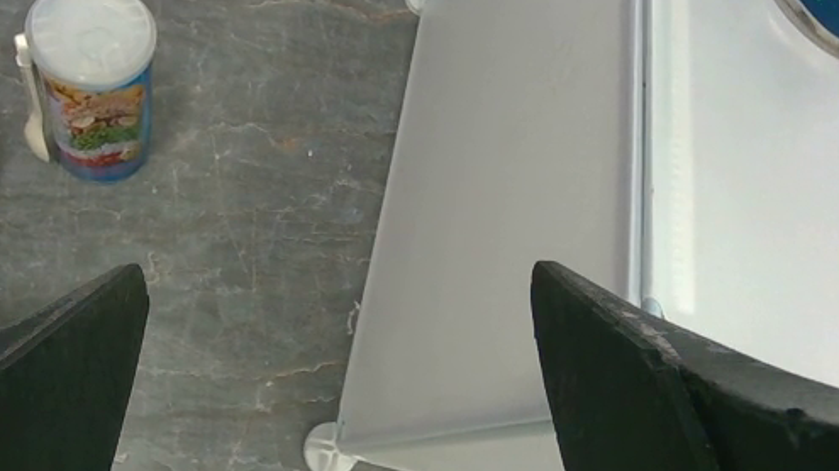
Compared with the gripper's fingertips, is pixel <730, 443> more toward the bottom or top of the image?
bottom
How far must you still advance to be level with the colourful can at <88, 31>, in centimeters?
21.1 centimeters
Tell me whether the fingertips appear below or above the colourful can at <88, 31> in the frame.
below
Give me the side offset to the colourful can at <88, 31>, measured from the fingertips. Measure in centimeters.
13.3 centimeters to the left
